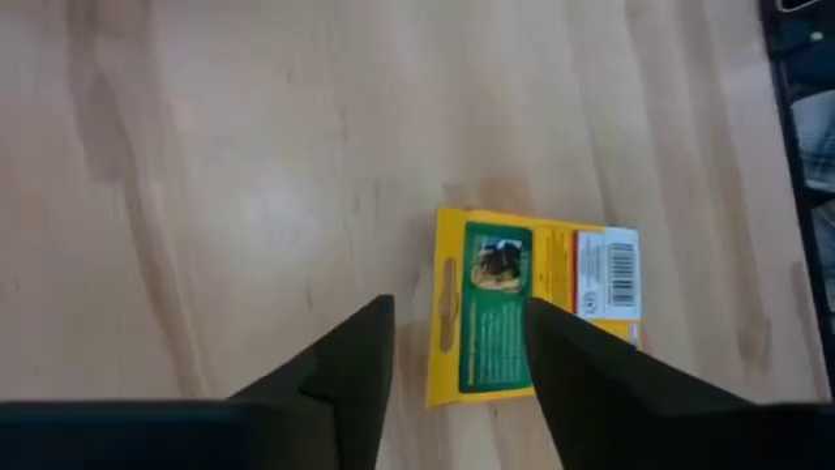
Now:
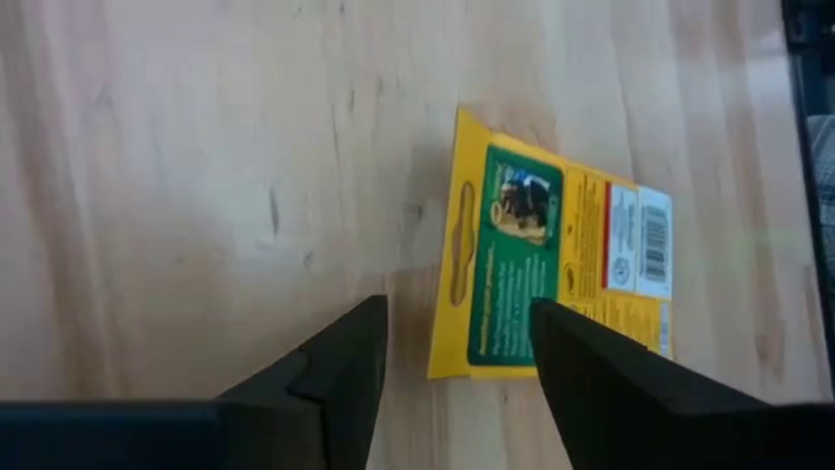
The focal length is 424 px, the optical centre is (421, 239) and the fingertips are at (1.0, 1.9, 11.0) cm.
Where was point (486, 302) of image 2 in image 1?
[471, 344]
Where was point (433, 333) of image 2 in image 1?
[427, 377]
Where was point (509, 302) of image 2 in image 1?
[490, 342]
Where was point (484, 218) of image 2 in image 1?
[466, 281]
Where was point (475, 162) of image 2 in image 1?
[455, 241]
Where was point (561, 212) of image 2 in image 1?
[532, 263]
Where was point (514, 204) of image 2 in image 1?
[491, 264]
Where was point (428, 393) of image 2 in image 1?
[432, 419]
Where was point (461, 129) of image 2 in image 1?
[440, 219]
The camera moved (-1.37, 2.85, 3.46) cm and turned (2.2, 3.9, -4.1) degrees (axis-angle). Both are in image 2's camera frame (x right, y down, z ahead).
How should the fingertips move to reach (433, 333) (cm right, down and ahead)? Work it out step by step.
In image 1: (427, 377)
Lens distortion: small
With the camera's turn undone = (427, 377) rotated by (-2.2, -3.9, 4.1) degrees = (387, 395)
Shift in y = 395 - 333 = 62 px
Pixels from centre = 395 - 239 = 156 px
Depth = (focal length · move down - pixels from centre · move ahead) / shift = (424 · 2.85 - 156 · 3.46) / 62 = (1208.4 - 539.76) / 62 = 668.64 / 62 = 10.8 cm
Right of the camera = (x - centre x) · depth / focal length = (433 - 421) · 10.8 / 424 = 0.3 cm
Down from the camera = (y - centre y) · depth / focal length = (333 - 239) · 10.8 / 424 = 2.4 cm
From the fingertips = (right, down, depth) - fingertips = (0.3, 2.4, 10.8) - (1.0, 1.9, 11.0) = (-0.7, 0.5, -0.2) cm
Between the fingers? yes
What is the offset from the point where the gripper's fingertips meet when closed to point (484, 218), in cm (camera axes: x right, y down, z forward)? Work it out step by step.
In image 1: (466, 281)
Lens distortion: small
With the camera's turn undone = (466, 281) rotated by (-2.2, -3.9, 4.1) degrees = (433, 299)
Shift in y = 299 - 218 = 81 px
Pixels from centre = 299 - 239 = 60 px
Depth = (focal length · move down - pixels from centre · move ahead) / shift = (424 · 2.85 - 60 · 3.46) / 81 = (1208.4 - 207.6) / 81 = 1000.8 / 81 = 12.4 cm
Right of the camera = (x - centre x) · depth / focal length = (484 - 421) · 12.4 / 424 = 1.8 cm
Down from the camera = (y - centre y) · depth / focal length = (218 - 239) · 12.4 / 424 = -0.6 cm
From the fingertips = (right, down, depth) - fingertips = (1.8, -0.6, 12.4) - (1.0, 1.9, 11.0) = (0.8, -2.5, 1.4) cm
Between the fingers? no
